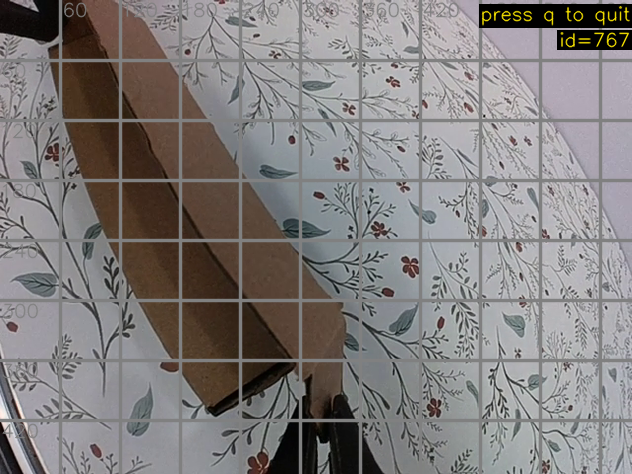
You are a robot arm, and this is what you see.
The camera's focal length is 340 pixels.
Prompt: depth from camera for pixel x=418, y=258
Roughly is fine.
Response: 25 cm

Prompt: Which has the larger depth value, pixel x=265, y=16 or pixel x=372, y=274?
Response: pixel x=265, y=16

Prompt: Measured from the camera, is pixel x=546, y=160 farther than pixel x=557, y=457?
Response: yes

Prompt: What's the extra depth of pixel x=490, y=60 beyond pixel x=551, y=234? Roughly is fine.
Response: 12 cm

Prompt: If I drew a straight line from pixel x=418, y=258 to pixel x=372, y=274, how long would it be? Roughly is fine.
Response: 4 cm

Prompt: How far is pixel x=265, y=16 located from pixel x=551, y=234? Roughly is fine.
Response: 40 cm

